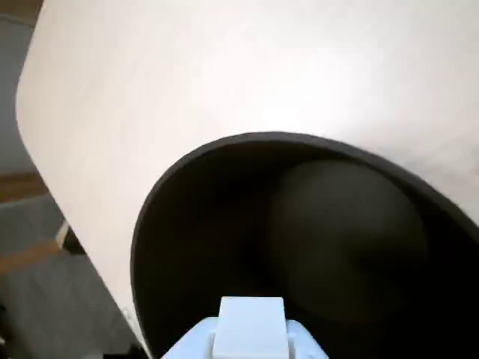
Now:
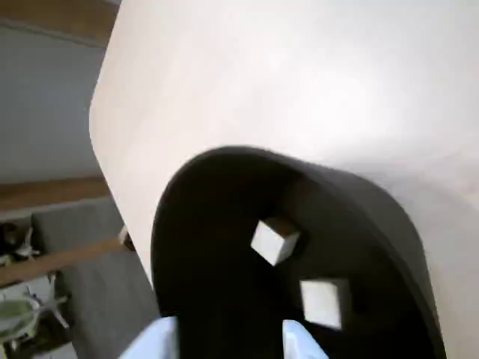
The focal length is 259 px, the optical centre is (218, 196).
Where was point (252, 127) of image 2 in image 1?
[244, 110]
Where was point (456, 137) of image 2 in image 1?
[466, 119]
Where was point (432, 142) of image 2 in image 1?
[442, 124]
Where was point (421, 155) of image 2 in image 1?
[431, 138]
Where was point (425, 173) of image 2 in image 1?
[434, 155]
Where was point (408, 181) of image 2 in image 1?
[416, 164]
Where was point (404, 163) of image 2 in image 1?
[413, 146]
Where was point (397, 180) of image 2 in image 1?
[406, 164]
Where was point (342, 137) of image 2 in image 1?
[348, 120]
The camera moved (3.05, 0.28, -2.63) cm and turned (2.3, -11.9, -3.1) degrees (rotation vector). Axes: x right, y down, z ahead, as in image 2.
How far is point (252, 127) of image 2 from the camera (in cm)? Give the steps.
Same point in image 1: (244, 110)
Lens distortion: small
With the camera's turn undone = (244, 110) rotated by (-2.3, 11.9, 3.1) degrees = (304, 121)
Parallax in x = 304 - 252 = 52 px
Pixels from centre = 304 - 218 = 86 px
Depth = (focal length × move right - pixels from centre × move ahead) / parallax = (259 × 3.05 - 86 × (-2.63)) / 52 = (789.95 - (-226.18)) / 52 = 1016.13 / 52 = 19.5 cm
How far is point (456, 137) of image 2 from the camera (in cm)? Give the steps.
Same point in image 1: (466, 119)
Lens distortion: small
With the camera's turn undone = (466, 119) rotated by (-2.3, 11.9, 3.1) degrees = (598, 129)
Parallax in x = 598 - 456 = 142 px
Pixels from centre = 598 - 218 = 380 px
Depth = (focal length × move right - pixels from centre × move ahead) / parallax = (259 × 3.05 - 380 × (-2.63)) / 142 = (789.95 - (-999.4)) / 142 = 1789.35 / 142 = 12.6 cm
